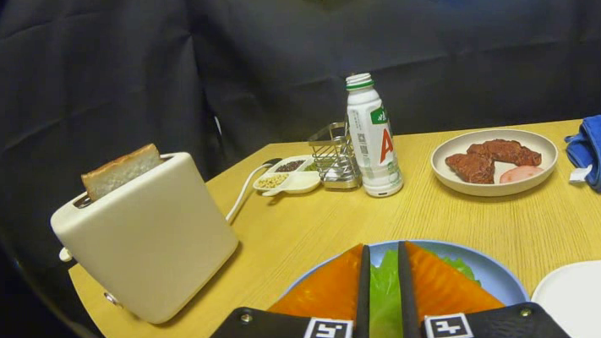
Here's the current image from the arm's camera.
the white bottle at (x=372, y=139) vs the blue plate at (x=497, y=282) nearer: The blue plate
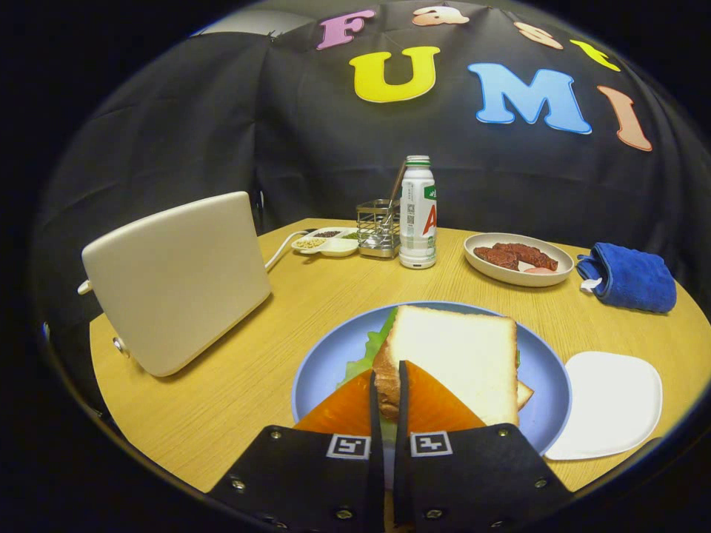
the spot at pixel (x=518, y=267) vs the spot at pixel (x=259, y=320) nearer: The spot at pixel (x=259, y=320)
